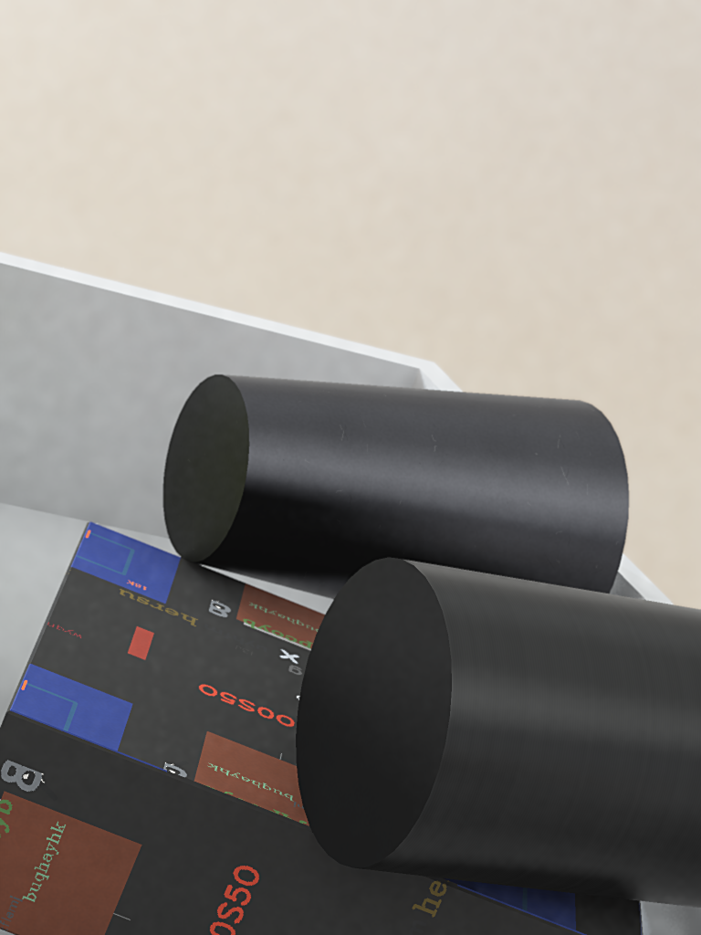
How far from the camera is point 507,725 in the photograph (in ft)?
2.176

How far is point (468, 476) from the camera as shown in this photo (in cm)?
82.4

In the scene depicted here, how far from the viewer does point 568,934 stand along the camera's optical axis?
70.5cm

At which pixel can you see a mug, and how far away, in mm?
[505,733], 663 mm

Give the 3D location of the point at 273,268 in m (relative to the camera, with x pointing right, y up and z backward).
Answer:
(-0.032, 0.081, -1.321)

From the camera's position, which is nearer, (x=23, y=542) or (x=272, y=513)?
(x=272, y=513)

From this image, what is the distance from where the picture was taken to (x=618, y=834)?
0.683 metres

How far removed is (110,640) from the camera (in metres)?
0.755

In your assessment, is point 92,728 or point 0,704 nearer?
point 92,728

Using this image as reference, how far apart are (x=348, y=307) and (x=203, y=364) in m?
0.362

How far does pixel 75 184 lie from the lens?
1326 millimetres

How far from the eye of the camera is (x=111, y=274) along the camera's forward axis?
4.373ft

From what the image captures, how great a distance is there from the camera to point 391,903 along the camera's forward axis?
2.312 feet

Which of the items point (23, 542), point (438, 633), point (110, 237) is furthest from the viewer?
point (110, 237)

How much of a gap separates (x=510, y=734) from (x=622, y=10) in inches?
25.86

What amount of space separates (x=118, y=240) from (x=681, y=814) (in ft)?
2.244

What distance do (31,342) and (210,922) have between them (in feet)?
0.898

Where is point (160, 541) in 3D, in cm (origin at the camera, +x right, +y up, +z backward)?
(-5.8, -2.3, -97.9)
